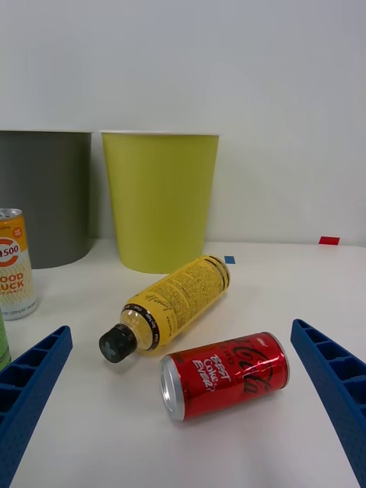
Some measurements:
Measured across, the red can comes to 52 mm.
From one end to the other, the red can is roughly 117 mm.
